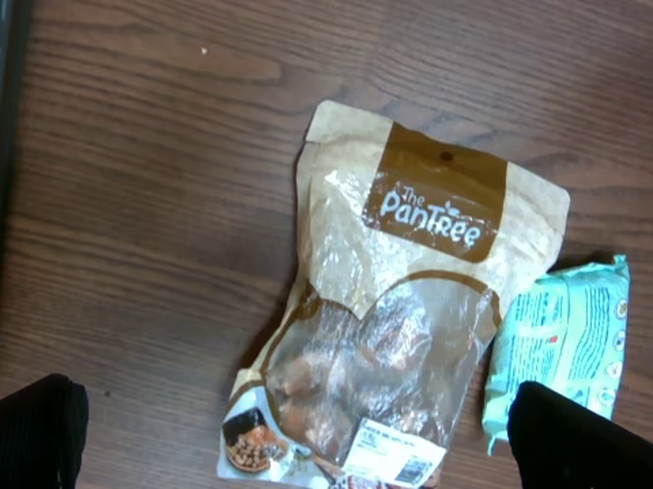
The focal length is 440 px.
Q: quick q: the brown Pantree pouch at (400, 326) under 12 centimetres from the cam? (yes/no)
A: no
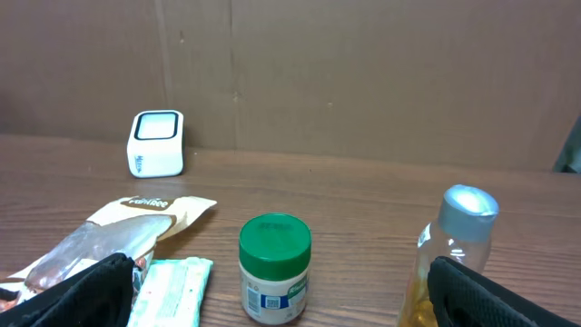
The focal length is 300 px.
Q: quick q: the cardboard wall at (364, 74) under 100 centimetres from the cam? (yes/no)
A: yes
